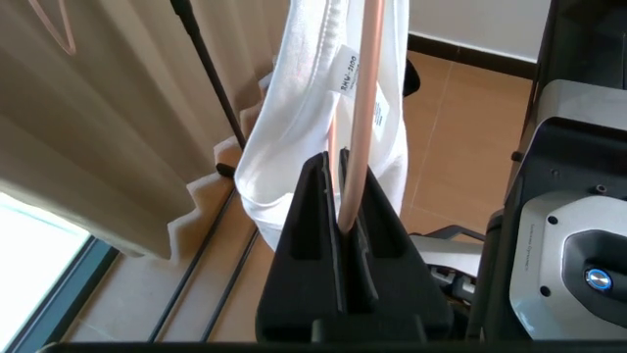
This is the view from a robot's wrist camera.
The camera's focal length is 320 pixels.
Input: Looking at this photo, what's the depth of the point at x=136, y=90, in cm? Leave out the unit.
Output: 80.1
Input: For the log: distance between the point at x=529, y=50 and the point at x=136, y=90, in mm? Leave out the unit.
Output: 1602
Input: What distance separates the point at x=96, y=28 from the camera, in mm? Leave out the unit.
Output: 646
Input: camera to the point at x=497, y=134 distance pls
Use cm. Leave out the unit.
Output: 138.1
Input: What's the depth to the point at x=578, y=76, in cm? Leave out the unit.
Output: 32.1
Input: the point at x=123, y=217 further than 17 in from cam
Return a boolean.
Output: true
